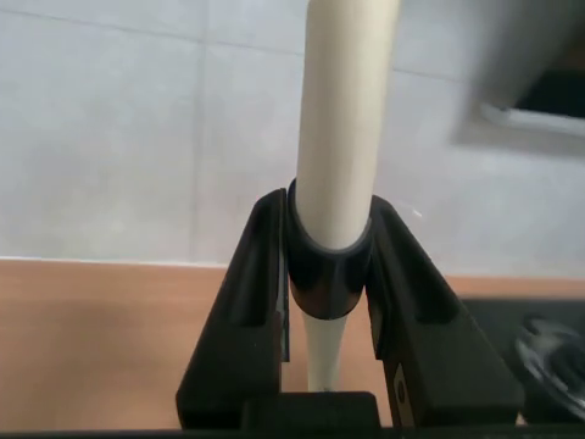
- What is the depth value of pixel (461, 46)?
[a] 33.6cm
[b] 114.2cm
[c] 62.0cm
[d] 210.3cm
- c
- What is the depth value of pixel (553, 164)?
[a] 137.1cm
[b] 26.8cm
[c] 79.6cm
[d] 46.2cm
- c
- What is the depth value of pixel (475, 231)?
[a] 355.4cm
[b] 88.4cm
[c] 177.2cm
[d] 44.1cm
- b
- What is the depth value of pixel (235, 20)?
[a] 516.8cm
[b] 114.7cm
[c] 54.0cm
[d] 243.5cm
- c
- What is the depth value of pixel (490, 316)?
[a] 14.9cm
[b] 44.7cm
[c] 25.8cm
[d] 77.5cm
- d
